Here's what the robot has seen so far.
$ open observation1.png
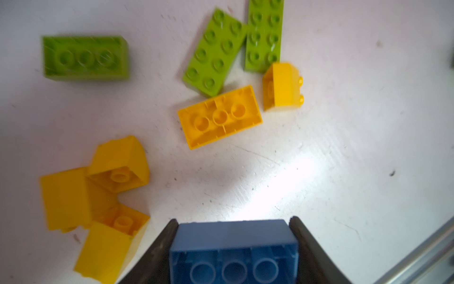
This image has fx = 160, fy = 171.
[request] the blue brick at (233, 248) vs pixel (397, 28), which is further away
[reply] Pixel (397, 28), it's more distant.
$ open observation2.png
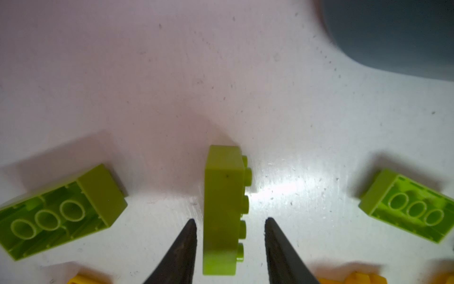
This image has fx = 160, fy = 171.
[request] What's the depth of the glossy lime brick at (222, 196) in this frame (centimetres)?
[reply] It's roughly 7.8 centimeters from the lens.
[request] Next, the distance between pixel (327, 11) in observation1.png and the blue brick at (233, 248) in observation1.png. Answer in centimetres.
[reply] Best guess: 20.7 centimeters.
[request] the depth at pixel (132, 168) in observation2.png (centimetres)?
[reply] Roughly 10.6 centimeters.
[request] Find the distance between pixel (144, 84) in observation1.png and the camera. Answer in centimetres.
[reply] About 14.7 centimeters from the camera.
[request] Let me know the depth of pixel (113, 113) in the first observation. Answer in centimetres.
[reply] Roughly 14.6 centimeters from the viewpoint.
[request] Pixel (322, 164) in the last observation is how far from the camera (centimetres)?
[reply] Looks like 11.0 centimeters.
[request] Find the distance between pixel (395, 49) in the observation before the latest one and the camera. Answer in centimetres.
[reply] Somewhere near 16.1 centimeters.
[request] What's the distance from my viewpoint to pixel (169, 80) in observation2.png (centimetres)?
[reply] Close to 9.2 centimeters.
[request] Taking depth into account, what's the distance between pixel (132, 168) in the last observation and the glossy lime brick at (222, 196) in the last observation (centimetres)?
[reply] Just about 6.8 centimeters.
